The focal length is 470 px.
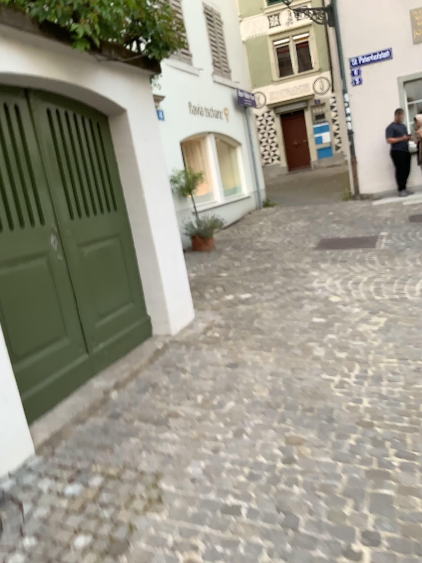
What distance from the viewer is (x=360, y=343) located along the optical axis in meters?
3.41

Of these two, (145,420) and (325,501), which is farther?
(145,420)

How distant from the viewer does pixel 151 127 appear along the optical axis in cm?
387

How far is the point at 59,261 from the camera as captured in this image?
3.07 m

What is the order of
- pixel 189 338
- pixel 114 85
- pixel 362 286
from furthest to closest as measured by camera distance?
pixel 362 286, pixel 189 338, pixel 114 85

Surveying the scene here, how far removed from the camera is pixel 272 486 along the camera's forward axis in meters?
2.04

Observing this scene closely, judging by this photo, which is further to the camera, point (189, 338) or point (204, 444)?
point (189, 338)

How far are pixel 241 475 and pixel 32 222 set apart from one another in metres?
1.88

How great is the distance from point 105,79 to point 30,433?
2.38m

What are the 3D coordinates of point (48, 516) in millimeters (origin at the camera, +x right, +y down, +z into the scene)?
(-683, 990, 1984)

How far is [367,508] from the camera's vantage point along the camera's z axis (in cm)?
186

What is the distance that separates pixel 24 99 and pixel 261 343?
7.52ft

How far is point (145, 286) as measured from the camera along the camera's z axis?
386 centimetres

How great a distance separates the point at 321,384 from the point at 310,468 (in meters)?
0.79

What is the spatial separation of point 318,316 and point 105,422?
2.08 metres

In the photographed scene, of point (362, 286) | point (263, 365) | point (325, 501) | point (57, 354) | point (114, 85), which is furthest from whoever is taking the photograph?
point (362, 286)

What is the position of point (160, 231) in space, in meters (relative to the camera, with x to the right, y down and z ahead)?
(-0.42, -0.40, 3.85)

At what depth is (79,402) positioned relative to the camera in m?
2.90

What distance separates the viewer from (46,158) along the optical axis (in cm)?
301

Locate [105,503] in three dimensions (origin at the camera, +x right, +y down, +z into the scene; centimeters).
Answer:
(-45, 95, 203)

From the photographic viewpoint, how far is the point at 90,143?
346 centimetres

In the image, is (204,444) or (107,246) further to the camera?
(107,246)

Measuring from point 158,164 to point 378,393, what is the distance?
2.43 m
